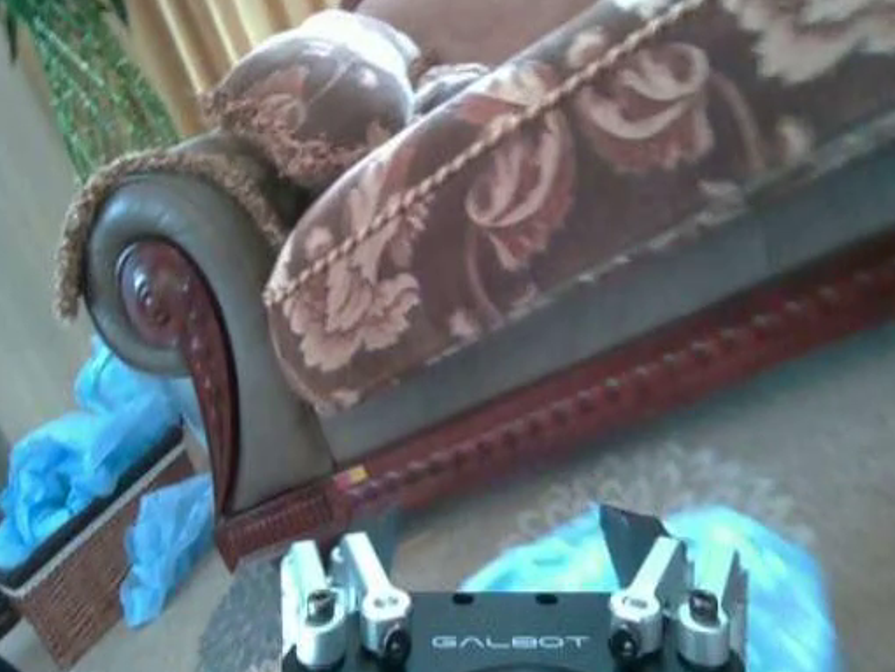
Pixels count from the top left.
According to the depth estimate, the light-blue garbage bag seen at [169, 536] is one hundred thirty centimetres from the camera.
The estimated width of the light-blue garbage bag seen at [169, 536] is sixteen centimetres.
